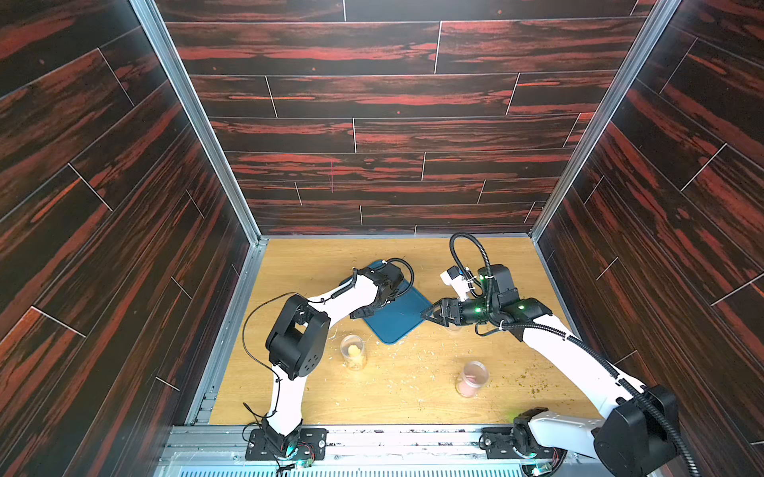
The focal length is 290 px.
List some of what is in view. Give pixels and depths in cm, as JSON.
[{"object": "clear jar with pink cookies", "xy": [469, 383], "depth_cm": 75.5}, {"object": "clear jar with yellow cookies", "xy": [353, 348], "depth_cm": 86.4}, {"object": "aluminium front rail", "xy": [356, 450], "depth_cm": 75.1}]
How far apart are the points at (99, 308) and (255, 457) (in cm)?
49.1
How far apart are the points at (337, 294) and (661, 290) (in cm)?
75.8
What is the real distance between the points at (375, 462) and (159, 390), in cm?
57.2
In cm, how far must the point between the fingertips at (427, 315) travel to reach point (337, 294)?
28.3
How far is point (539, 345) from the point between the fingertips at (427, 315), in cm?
28.8
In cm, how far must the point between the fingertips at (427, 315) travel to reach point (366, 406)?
31.5
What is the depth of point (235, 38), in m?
0.722
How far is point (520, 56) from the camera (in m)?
0.746
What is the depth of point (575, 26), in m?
0.705
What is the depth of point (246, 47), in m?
0.737
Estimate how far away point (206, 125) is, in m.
0.880
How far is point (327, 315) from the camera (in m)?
0.536
